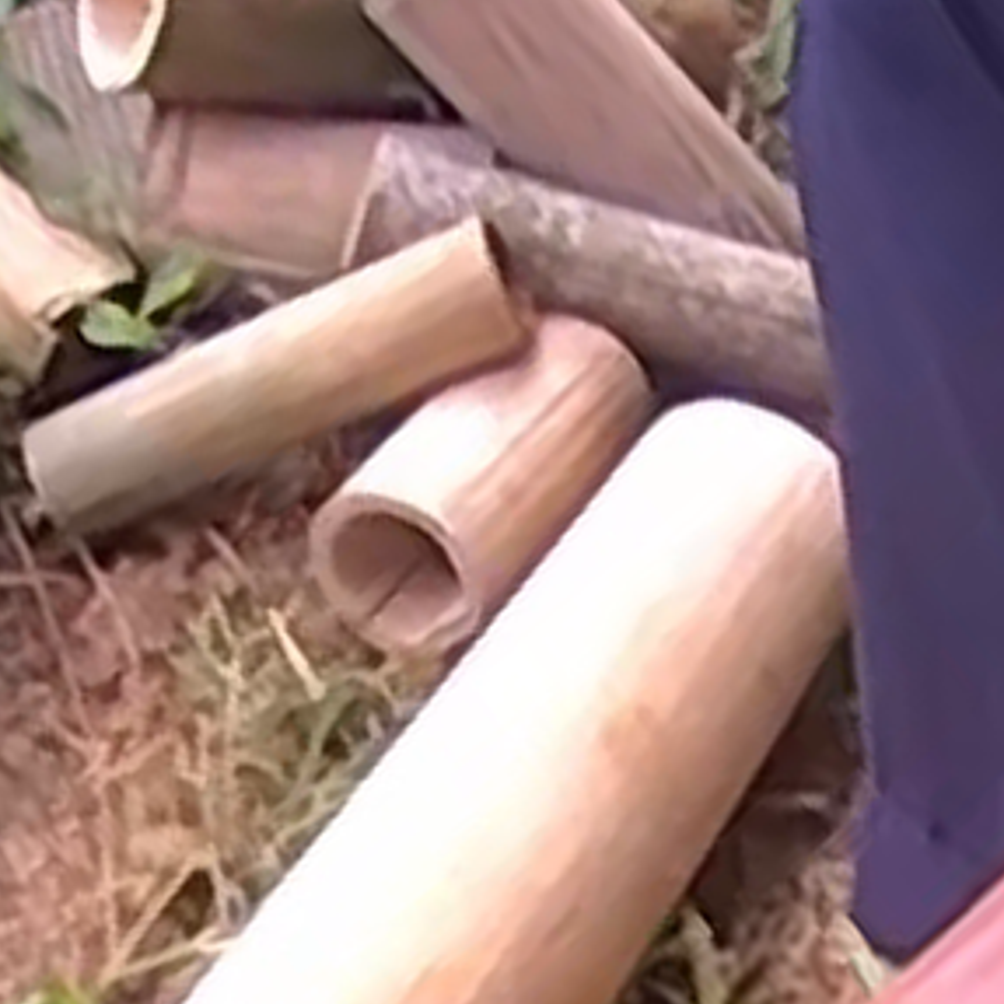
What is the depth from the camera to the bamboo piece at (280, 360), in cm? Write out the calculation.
Edges: (34, 493), (507, 279)
Physical size across the line of sight: about 17.6 cm
Size in the image = sqrt((507 - 34)^2 + (493 - 279)^2) = 519 px
Focal length: about 2570 px
Distance from the camera = focal length * physical size / size in the image = 2570 * 17.6 / 519 = 87.2 cm
